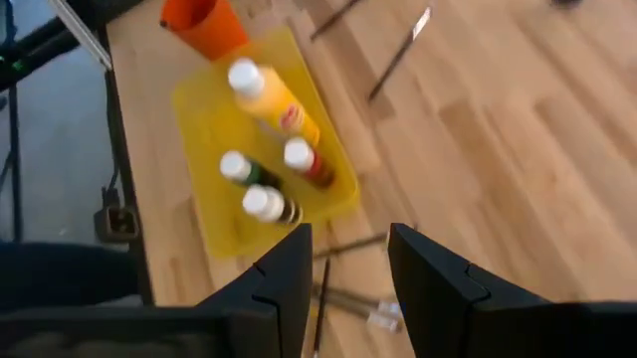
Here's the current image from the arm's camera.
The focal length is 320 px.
Input: Which way does the thin dark paintbrush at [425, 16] travel if it's shoved inward, toward the photo's middle, left or right?
Output: Left.
Input: Treating the picture as a map oriented with north at the top, which is further south: the thin dark paintbrush or the big yellow bottle at [266, 99]?
Output: The big yellow bottle.
Input: In a Ken Burns effect going from the big yellow bottle at [266, 99] to the thin dark paintbrush, does the view drift left or right?
Output: Right.
